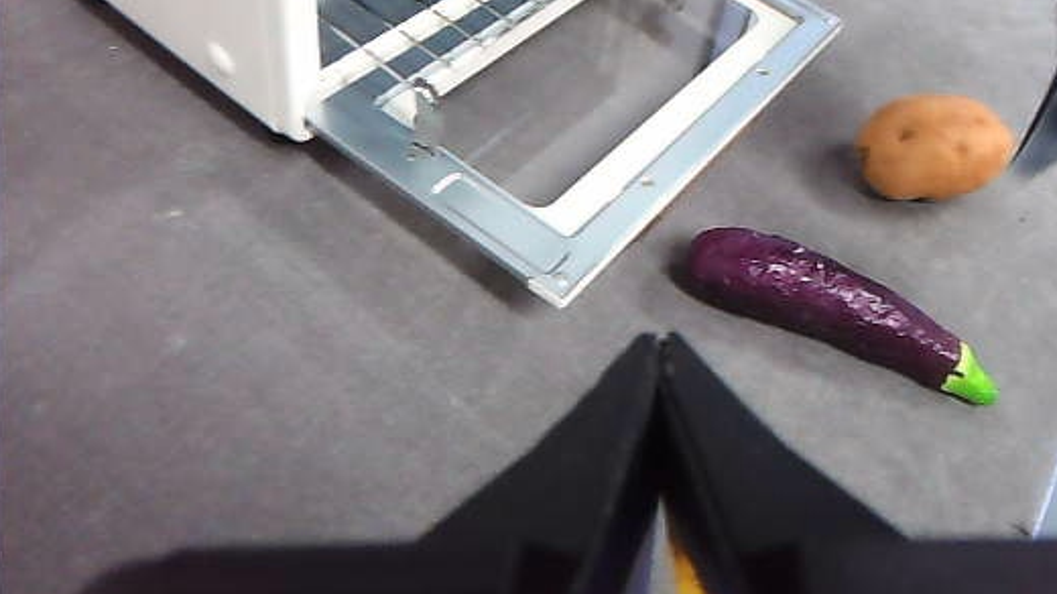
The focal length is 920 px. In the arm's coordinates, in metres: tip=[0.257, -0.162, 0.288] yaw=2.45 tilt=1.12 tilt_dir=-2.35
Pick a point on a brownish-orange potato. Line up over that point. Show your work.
Brownish-orange potato: at (938, 147)
Going straight down, the gripper lands: below the image
Gap right in the image ≈ 0.203 m
Gap up in the image ≈ 0.312 m
Image right, in the arm's axes = (cos(yaw), sin(yaw)) = (cos(2.45), sin(2.45)) = (-0.770, 0.638)
Image up, in the arm's axes = (-sin(yaw), cos(yaw)) = (-0.638, -0.770)
Move = gap right × image right + gap up × image up = 0.203 × (-0.770, 0.638) + 0.312 × (-0.638, -0.770) = (-0.355, -0.111) m
Goal = tip + move = (0.257, -0.162) + (-0.355, -0.111) = (-0.098, -0.273) m
Distance to move = √((-0.355)² + (-0.111)²) = 0.372 m
Lined up before the move (within 0.02 m)? 0.372 ≥ 0.02, so no
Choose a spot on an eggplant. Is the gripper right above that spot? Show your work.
Eggplant: at (761, 277)
Going straight down, the gripper lands: below the image
Gap right in the image ≈ 0.096 m
Gap up in the image ≈ 0.217 m
Image right, in the arm's axes = (cos(yaw), sin(yaw)) = (cos(2.45), sin(2.45)) = (-0.770, 0.638)
Image up, in the arm's axes = (-sin(yaw), cos(yaw)) = (-0.638, -0.770)
Move = gap right × image right + gap up × image up = 0.096 × (-0.770, 0.638) + 0.217 × (-0.638, -0.770) = (-0.212, -0.106) m
Goal = tip + move = (0.257, -0.162) + (-0.212, -0.106) = (0.045, -0.268) m
Distance to move = √((-0.212)² + (-0.106)²) = 0.237 m
Lined up (within 0.02 m)? 0.237 ≥ 0.02, so no
